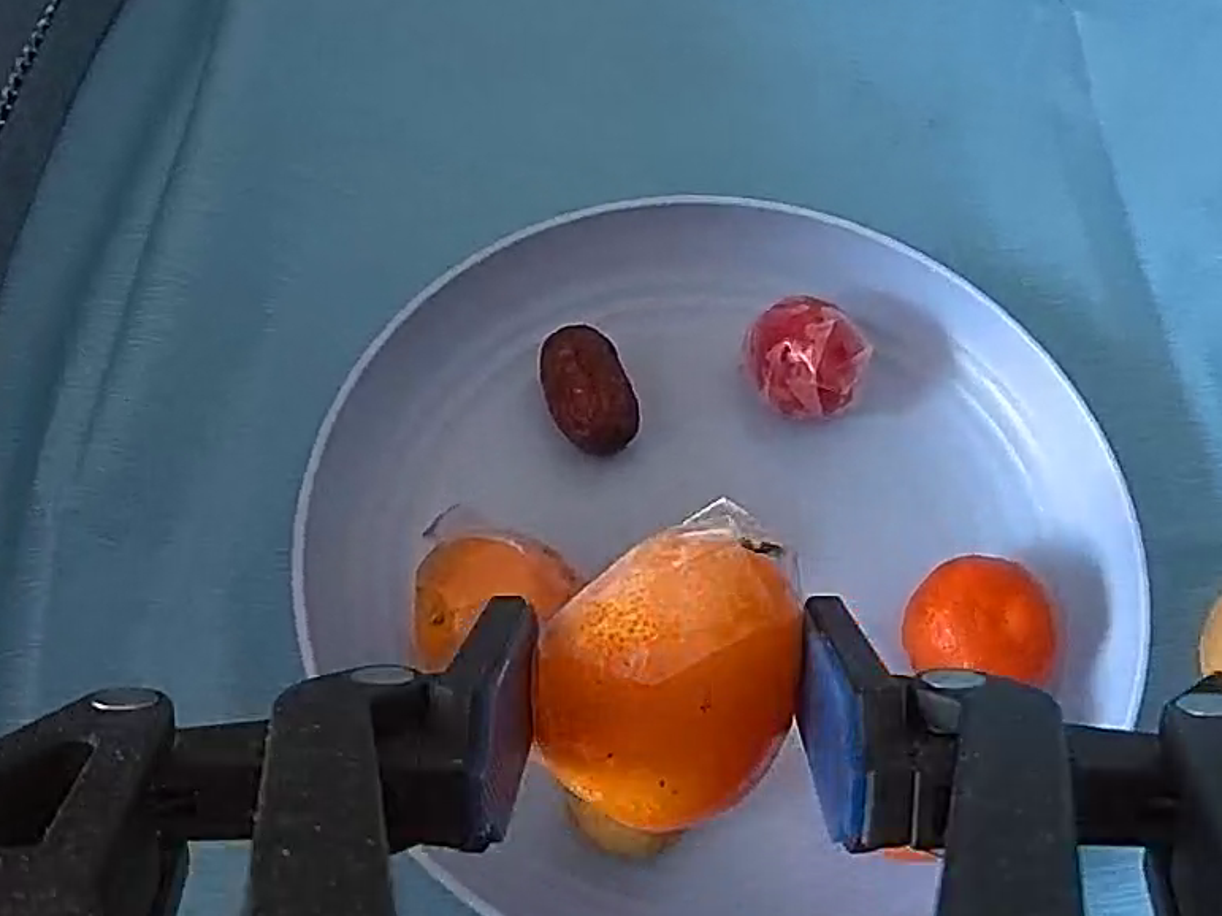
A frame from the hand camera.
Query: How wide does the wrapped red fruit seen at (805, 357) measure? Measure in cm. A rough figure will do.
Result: Probably around 3 cm.
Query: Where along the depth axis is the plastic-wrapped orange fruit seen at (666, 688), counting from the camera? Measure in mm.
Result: Approximately 128 mm.
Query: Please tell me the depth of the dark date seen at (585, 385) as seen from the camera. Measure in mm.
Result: Its depth is about 287 mm.
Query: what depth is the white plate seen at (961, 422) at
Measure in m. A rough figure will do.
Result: Close to 0.30 m.
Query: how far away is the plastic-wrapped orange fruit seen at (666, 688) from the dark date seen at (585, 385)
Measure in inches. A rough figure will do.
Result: Roughly 6 in.
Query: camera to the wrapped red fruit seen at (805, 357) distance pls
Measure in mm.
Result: About 289 mm.
